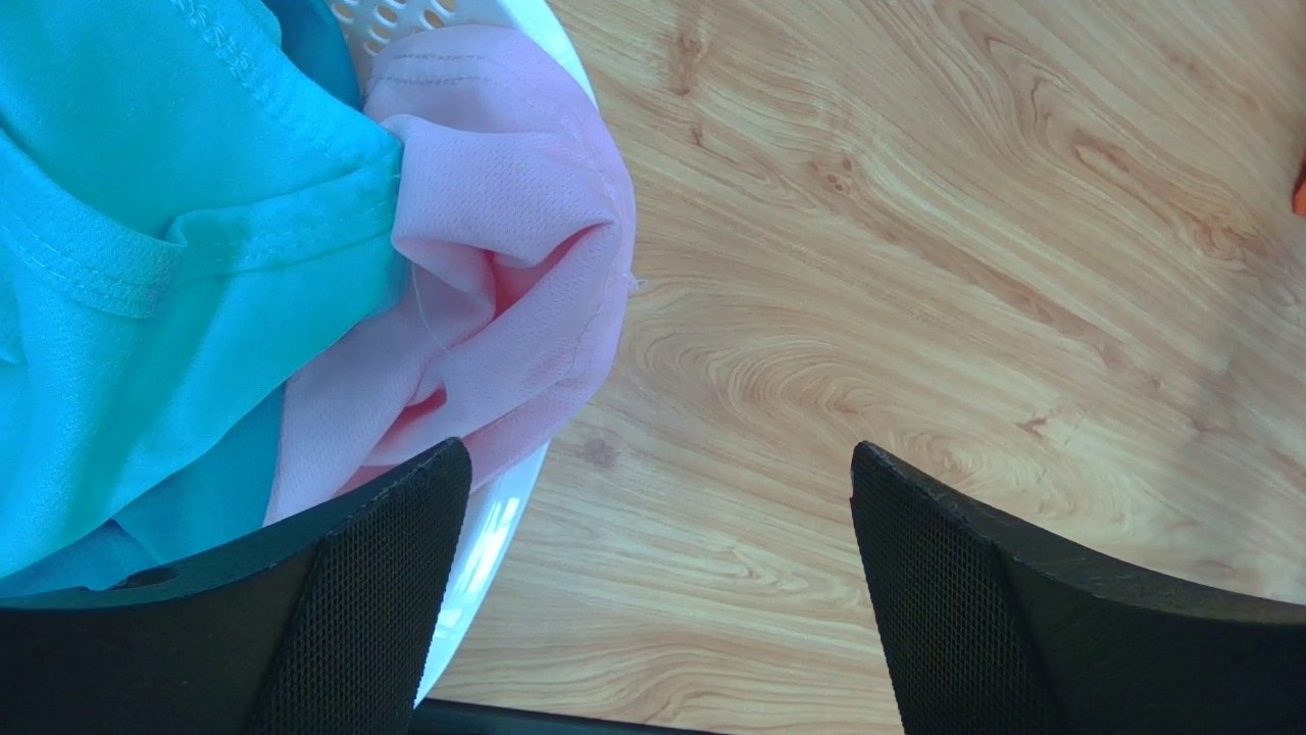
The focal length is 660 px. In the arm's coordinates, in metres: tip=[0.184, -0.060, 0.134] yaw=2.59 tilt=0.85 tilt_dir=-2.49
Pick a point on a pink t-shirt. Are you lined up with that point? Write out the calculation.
Pink t-shirt: pixel (506, 291)
Where the gripper would land if lowered straight down: (538, 391)
Gap right in the image ~ -0.028 m
Gap up in the image ~ 0.038 m
Image right, in the arm's axes = (cos(yaw), sin(yaw)) = (cos(2.59), sin(2.59)) = (-0.852, 0.524)
Image up, in the arm's axes = (-sin(yaw), cos(yaw)) = (-0.524, -0.852)
Move = gap right * image right + gap up * image up = -0.028 * (-0.852, 0.524) + 0.038 * (-0.524, -0.852) = (0.004, -0.047) m
Goal = tip + move = (0.184, -0.060) + (0.004, -0.047) = (0.188, -0.107) m
Length of the move = sqrt(0.004**2 + (-0.047)**2) = 0.047 m
Lined up (within 0.02 m)? 0.047 >= 0.02, so no
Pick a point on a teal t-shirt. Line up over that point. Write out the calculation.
Teal t-shirt: pixel (153, 260)
Where the gripper would land if lowered straight down: (538, 391)
Gap right in the image ~ -0.093 m
Gap up in the image ~ 0.040 m
Image right, in the arm's axes = (cos(yaw), sin(yaw)) = (cos(2.59), sin(2.59)) = (-0.852, 0.524)
Image up, in the arm's axes = (-sin(yaw), cos(yaw)) = (-0.524, -0.852)
Move = gap right * image right + gap up * image up = -0.093 * (-0.852, 0.524) + 0.040 * (-0.524, -0.852) = (0.058, -0.083) m
Goal = tip + move = (0.184, -0.060) + (0.058, -0.083) = (0.242, -0.143) m
Length of the move = sqrt(0.058**2 + (-0.083)**2) = 0.101 m
Already lined up (within 0.02 m)? 0.101 >= 0.02, so no
